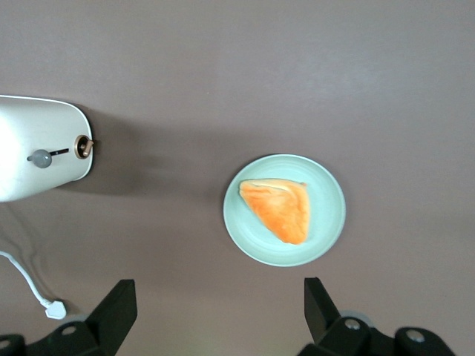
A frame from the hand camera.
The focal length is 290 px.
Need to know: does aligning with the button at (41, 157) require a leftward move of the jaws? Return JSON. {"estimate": true}
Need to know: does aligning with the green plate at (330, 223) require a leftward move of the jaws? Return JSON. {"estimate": false}
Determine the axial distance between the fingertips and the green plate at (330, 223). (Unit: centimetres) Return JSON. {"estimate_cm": 32.4}
